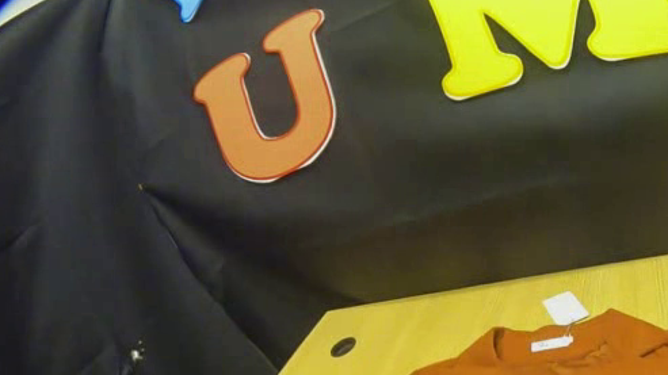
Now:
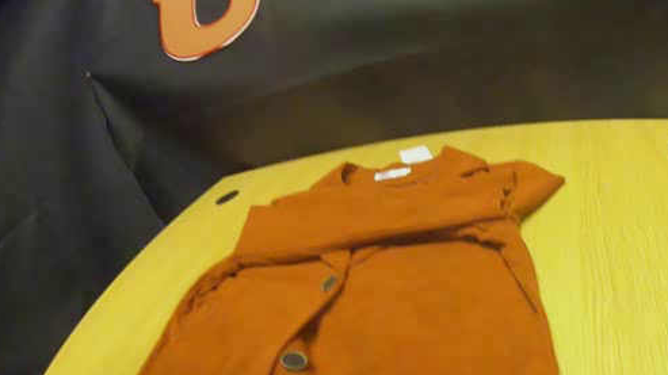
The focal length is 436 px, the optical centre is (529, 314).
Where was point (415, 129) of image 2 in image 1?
[549, 262]
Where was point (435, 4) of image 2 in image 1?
[567, 118]
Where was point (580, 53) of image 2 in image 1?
out of view
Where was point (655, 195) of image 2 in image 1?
out of view
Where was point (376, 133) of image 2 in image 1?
[502, 266]
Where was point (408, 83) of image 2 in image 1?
[542, 211]
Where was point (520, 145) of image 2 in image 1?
out of view
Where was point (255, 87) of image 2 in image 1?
[354, 215]
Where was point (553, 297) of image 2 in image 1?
out of view
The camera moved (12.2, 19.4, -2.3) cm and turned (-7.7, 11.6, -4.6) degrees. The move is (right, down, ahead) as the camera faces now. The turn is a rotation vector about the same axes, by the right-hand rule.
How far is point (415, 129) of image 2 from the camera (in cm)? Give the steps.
In image 1: (549, 262)
Lens distortion: too large to triangulate
Depth by eye ≈ 74.0 cm
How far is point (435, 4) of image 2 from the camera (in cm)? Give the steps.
In image 1: (567, 118)
Lens distortion: too large to triangulate
Depth by eye ≈ 53.3 cm
